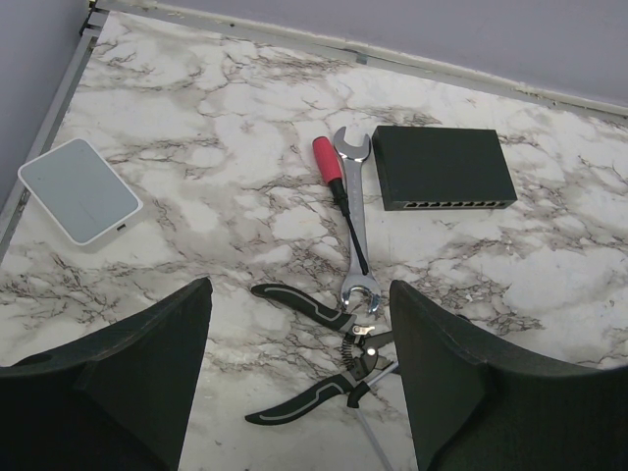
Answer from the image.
- lateral correction for the wrench near <356, 282>: right
- fingertip-to-black box near <430, 167> lateral offset (inches): 5.4 right
- the red-handled screwdriver near <326, 154> offset left or right of the fingertips (inches): 0.7 right
